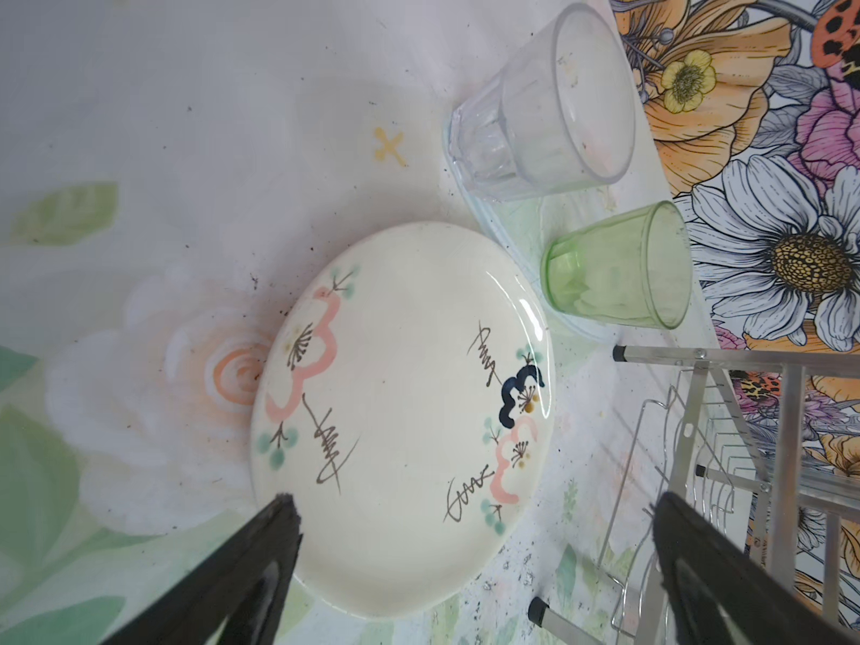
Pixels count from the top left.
Operator: If this image were split down the middle into two tiles, which tile would lack the green tumbler, left or right? Format: JSON
Robot: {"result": "left"}
Operator: In a smallest-to-largest lineup, would putting the cream plate at <403, 417> before the green tumbler be a mistake? Format: JSON
Robot: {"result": "yes"}
Operator: Should I tell someone to clear more table space for the green tumbler than for the cream plate at <403, 417>? Format: JSON
Robot: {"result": "no"}
